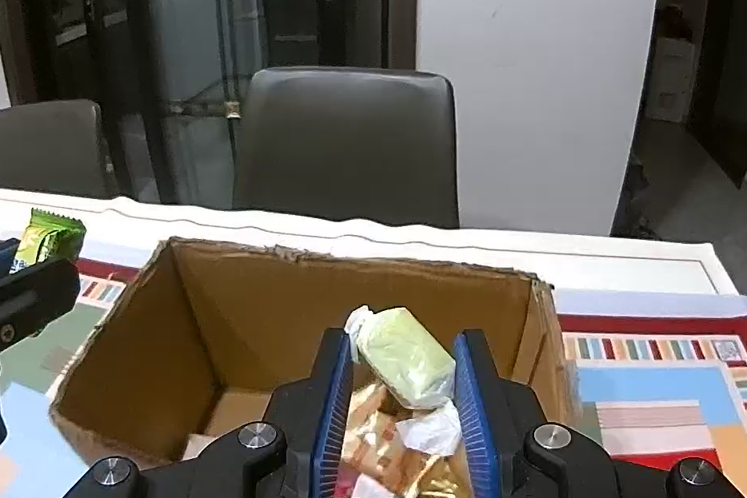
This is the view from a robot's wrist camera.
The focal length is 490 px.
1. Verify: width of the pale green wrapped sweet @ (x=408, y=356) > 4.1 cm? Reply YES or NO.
NO.
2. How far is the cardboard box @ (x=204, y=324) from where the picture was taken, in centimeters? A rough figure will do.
About 32 cm.
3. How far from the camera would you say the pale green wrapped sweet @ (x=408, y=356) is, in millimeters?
About 116 mm.
